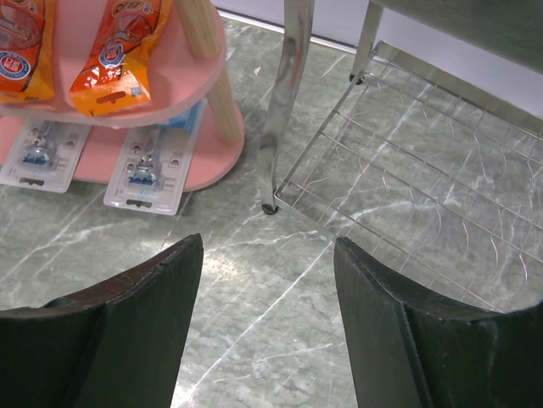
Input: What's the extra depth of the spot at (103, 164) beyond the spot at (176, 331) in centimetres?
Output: Roughly 35.6 cm.
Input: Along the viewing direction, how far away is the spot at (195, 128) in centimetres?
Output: Roughly 48.4 cm.
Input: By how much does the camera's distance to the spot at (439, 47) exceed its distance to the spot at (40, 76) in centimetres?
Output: Roughly 21.6 cm.
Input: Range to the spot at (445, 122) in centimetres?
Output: Roughly 51.6 cm.
